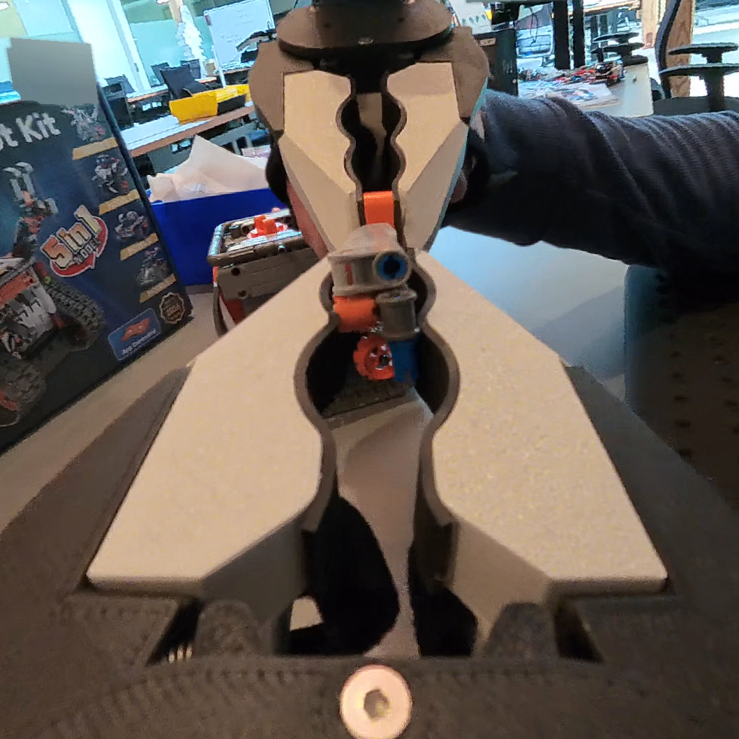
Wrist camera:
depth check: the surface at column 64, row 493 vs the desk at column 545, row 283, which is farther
the desk at column 545, row 283
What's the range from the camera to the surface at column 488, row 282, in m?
0.511 m
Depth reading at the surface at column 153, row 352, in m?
0.525 m
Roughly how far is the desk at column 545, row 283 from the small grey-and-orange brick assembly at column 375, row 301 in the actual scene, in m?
0.418 m
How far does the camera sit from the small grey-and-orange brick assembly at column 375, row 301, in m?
0.108 m
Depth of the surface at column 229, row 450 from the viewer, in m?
0.081 m
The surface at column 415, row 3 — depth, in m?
0.225 m
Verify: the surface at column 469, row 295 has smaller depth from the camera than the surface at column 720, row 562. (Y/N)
N
